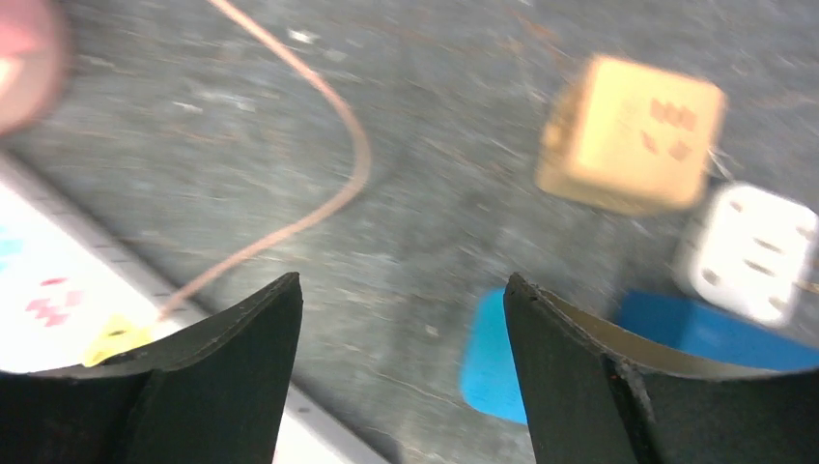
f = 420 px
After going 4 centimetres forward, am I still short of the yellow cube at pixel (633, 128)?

Yes.

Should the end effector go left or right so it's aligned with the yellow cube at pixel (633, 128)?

It's right for the yellow cube at pixel (633, 128).

